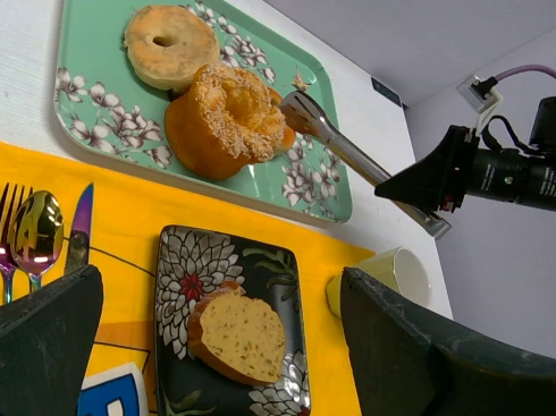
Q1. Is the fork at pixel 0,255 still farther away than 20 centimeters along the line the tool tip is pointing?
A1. no

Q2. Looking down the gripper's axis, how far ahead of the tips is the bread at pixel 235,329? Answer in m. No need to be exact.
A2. 0.12

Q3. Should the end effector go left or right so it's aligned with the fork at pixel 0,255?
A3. left

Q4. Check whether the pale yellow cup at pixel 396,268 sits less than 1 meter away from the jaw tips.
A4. yes

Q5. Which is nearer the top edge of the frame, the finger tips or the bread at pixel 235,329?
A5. the finger tips

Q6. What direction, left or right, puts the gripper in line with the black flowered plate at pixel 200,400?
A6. left

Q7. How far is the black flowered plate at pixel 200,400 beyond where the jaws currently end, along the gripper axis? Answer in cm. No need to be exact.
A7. 5

